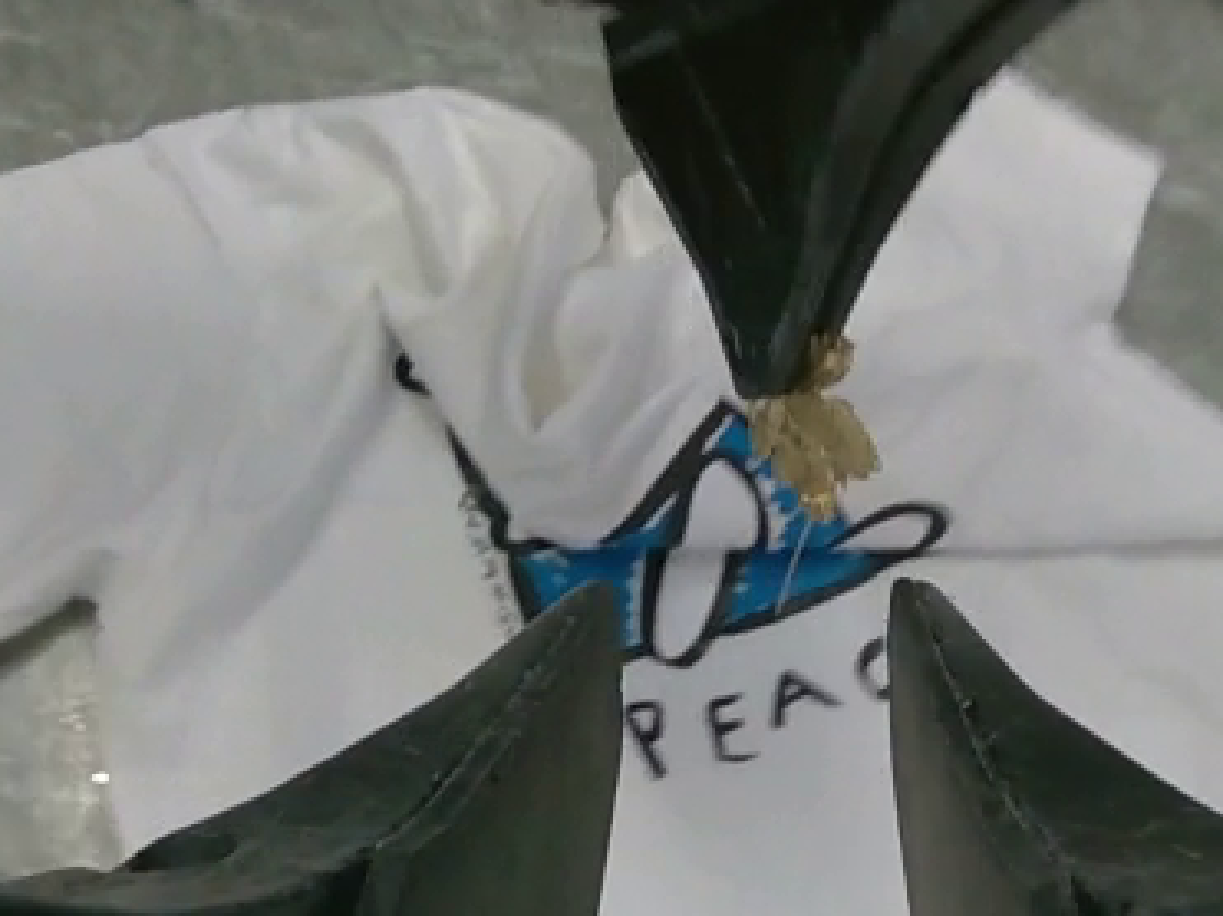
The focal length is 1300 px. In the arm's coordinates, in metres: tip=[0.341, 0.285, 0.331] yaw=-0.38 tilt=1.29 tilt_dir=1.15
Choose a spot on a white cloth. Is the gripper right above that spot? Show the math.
White cloth: at (100, 373)
Where the gripper would land: (637, 872)
Error right in the picture: about -0.208 m
Error up in the picture: about 0.171 m
Picture right, in the arm's axes = (cos(yaw), sin(yaw)) = (cos(-0.38), sin(-0.38)) = (0.929, -0.371)
Picture up, in the arm's axes = (-sin(yaw), cos(yaw)) = (0.371, 0.929)
Move = error right * picture right + error up * picture up = -0.208 * (0.929, -0.371) + 0.171 * (0.371, 0.929) = (-0.130, 0.236) m
Target = tip + move = (0.341, 0.285) + (-0.130, 0.236) = (0.211, 0.521) m
Distance to move = sqrt((-0.130)^2 + 0.236^2) = 0.269 m
Lined up (within 0.02 m)? 0.269 >= 0.02, so no
